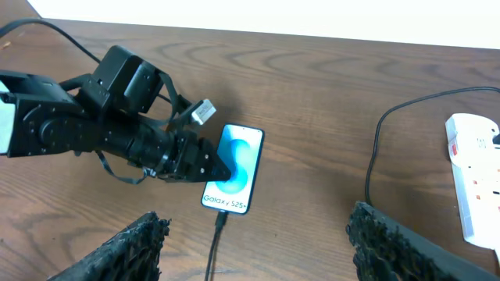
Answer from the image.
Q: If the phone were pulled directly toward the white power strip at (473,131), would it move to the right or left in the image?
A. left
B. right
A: B. right
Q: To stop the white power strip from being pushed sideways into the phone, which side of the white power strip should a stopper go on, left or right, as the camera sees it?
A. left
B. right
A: A. left
